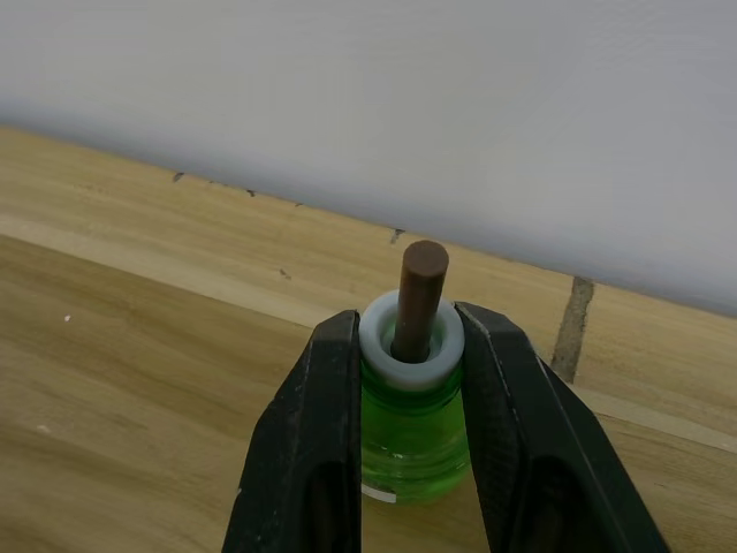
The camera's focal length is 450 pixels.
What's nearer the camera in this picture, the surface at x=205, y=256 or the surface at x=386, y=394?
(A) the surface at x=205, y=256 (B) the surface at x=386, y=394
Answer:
B
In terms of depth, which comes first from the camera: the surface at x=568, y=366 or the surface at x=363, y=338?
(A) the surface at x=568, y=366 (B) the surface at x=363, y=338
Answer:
B
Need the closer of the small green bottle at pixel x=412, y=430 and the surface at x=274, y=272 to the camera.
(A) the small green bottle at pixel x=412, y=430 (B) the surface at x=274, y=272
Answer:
A
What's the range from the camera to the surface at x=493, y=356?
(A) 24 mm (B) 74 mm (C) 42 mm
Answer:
B
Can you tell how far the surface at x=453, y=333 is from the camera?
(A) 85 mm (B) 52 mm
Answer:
A
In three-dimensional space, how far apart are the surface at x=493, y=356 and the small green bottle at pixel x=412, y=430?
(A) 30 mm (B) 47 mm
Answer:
A
